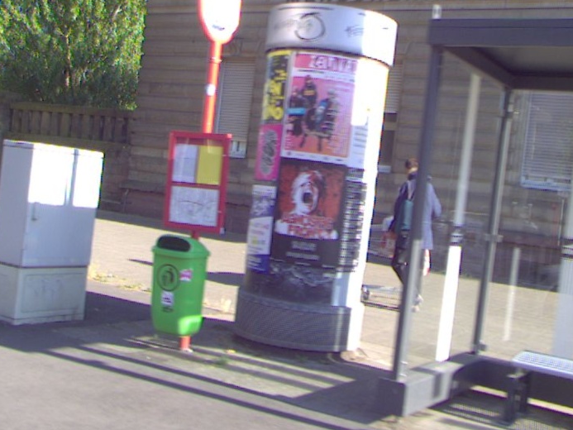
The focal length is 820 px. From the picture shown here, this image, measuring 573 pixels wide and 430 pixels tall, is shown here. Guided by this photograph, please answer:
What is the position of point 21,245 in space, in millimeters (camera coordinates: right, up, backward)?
(-2148, -237, -6627)

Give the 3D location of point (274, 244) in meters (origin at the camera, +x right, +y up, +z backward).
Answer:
(-0.10, -0.23, -6.73)

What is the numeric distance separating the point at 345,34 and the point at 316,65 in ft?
1.09

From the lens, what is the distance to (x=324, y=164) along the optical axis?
6.60 metres

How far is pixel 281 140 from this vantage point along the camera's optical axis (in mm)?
6758

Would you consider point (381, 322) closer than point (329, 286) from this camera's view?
No

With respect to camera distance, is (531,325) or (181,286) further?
(531,325)

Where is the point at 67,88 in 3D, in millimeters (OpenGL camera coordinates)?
(-10593, 5863, -39401)

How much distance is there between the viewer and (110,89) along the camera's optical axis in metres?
37.7

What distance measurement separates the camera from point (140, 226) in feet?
55.2

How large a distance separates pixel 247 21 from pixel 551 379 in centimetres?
1296

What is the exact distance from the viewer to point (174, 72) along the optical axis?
728 inches

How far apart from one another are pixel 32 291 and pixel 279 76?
8.71 feet

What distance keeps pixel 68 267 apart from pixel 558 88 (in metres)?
4.25

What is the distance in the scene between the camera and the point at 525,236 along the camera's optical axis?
14127 millimetres

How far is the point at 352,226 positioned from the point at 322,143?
2.33 feet

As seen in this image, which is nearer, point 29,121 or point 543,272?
point 543,272

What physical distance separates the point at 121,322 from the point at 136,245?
6324mm

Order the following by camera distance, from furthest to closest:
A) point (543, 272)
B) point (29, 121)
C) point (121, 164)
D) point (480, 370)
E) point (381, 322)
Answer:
point (29, 121), point (121, 164), point (543, 272), point (381, 322), point (480, 370)

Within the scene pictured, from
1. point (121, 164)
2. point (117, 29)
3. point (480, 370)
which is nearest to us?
point (480, 370)

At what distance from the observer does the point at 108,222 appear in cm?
1692

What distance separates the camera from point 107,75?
120ft

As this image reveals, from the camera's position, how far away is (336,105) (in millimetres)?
6613
